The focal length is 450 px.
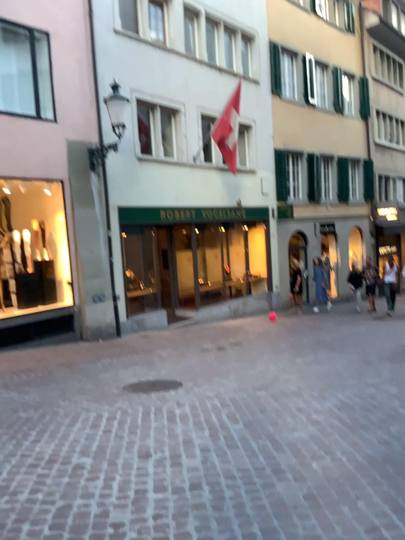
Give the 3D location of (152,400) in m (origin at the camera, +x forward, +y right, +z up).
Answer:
(4.45, -0.49, -1.35)

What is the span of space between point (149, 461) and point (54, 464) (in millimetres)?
646

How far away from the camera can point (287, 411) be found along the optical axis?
13.1 feet

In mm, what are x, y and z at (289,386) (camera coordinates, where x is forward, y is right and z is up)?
(4762, 922, -1287)

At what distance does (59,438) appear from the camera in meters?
3.51

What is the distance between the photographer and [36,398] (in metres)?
4.61

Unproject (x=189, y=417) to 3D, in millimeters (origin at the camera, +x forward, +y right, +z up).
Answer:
(3924, -102, -1335)

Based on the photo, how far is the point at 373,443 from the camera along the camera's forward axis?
10.5 ft

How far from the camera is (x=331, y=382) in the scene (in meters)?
4.81

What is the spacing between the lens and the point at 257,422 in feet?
12.3

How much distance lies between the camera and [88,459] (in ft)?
10.2

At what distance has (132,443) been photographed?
11.1ft

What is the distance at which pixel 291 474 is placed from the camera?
2.79 meters

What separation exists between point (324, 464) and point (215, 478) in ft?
2.40
